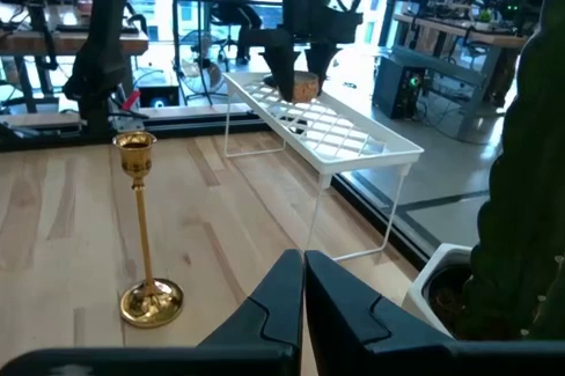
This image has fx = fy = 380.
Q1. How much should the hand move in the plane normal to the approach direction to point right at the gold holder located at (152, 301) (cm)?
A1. 13.8 centimetres left, 17.4 centimetres down

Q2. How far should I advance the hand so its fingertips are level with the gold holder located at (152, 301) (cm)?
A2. approximately 23.3 centimetres

